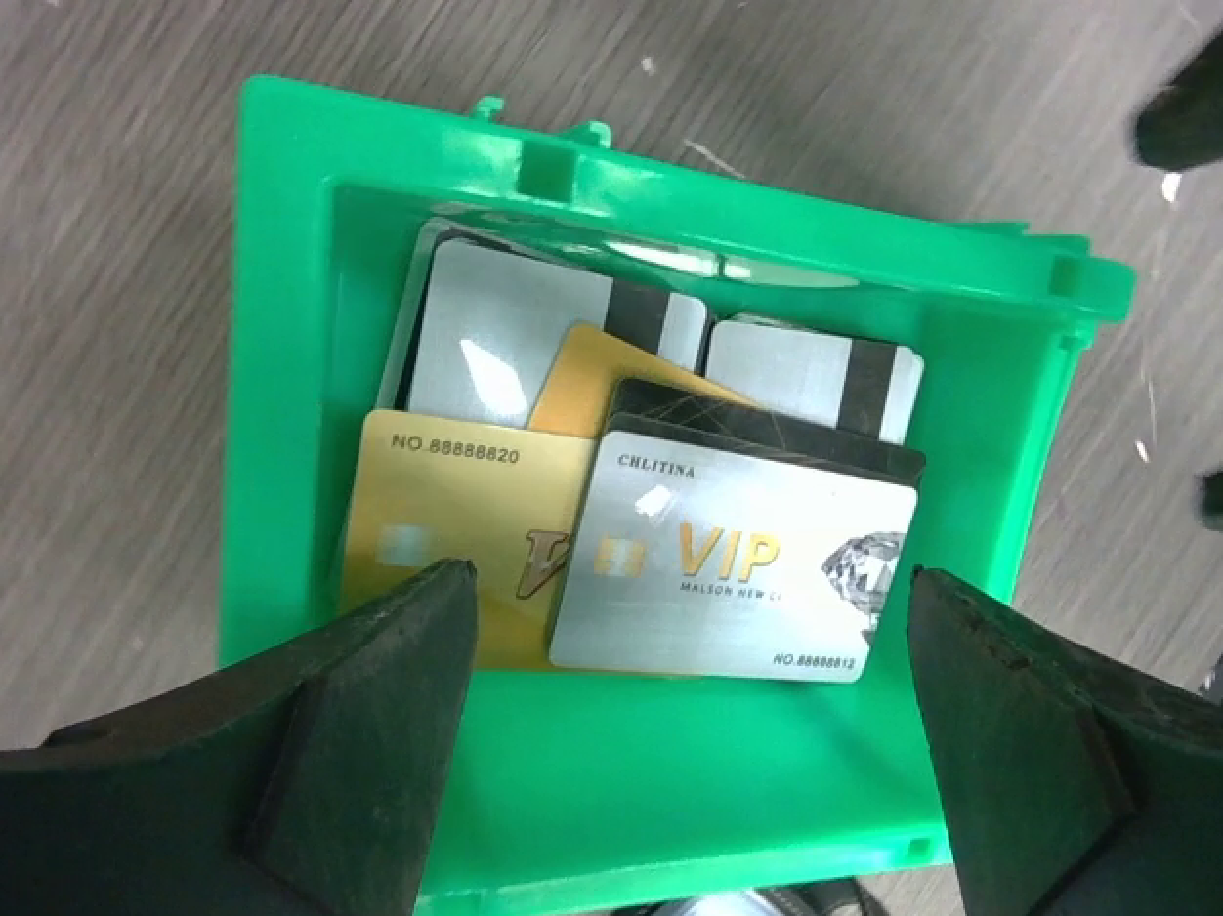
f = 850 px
Which side of the image would the gold card near (463, 487) move toward on its way to the green tray near (649, 790), the left or the right?
Right.
Given the silver VIP card near (735, 547), is the gold card near (463, 487) left or right of it in the image?
Left.
On screen, must the gold card near (463, 487) move down or up to reach the green tray near (649, 790)?
Down.
Based on the image, is the silver VIP card near (735, 547) more than 10cm across? (Y/N)
N.
In the image, going from the silver VIP card near (735, 547) to the green tray near (649, 790), is the direction up or down?
Down.
